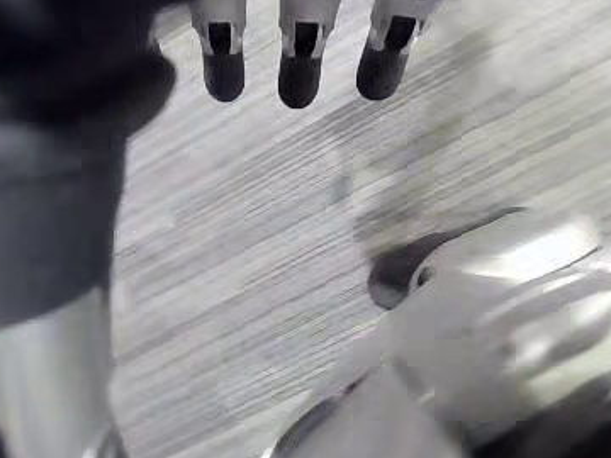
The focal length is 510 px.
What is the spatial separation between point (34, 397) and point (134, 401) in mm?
620

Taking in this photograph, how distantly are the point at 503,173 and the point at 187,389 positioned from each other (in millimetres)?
447

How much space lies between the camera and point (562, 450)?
14.7 cm

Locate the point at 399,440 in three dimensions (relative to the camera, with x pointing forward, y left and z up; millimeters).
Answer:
(173, -29, -67)

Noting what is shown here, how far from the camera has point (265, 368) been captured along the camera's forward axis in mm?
624

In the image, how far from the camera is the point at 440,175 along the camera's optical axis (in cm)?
60.9

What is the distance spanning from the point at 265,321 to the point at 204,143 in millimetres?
239

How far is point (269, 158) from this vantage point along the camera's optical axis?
638 millimetres

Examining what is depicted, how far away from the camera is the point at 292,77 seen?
0.178 metres

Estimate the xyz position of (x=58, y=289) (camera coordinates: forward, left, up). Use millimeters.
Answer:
(70, 36, -9)

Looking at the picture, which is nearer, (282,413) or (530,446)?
(530,446)

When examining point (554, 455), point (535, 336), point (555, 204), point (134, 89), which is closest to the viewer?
point (134, 89)

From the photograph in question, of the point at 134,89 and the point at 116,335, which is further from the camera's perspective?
the point at 116,335

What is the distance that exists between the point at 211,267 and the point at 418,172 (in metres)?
0.274

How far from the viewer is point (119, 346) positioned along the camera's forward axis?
64.6cm

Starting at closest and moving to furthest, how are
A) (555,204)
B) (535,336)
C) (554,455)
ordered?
(554,455), (535,336), (555,204)

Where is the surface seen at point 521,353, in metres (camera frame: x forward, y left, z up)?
(0.197, -0.075, -0.044)

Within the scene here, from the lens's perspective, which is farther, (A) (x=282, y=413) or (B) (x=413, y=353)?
(A) (x=282, y=413)

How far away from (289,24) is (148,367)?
57.4 centimetres

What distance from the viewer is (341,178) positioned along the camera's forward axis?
625 millimetres

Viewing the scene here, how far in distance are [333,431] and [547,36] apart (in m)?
0.561

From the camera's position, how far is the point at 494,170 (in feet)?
1.973

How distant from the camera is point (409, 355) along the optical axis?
0.699 feet
